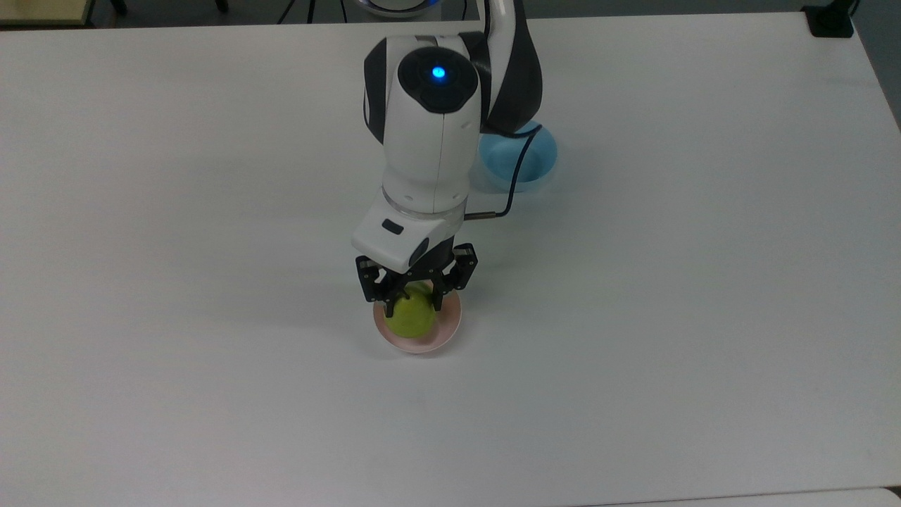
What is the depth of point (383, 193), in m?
0.61
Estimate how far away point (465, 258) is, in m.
0.73
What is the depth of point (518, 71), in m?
0.60
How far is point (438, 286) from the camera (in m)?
0.74
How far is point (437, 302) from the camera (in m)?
0.78
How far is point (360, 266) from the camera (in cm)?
70.3
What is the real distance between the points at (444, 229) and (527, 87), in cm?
16.0
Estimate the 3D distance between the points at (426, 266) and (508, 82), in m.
0.21
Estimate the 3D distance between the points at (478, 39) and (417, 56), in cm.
10.8
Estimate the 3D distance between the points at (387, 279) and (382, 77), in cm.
25.4
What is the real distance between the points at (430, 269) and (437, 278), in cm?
5.5
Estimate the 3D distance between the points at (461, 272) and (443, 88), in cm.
27.9
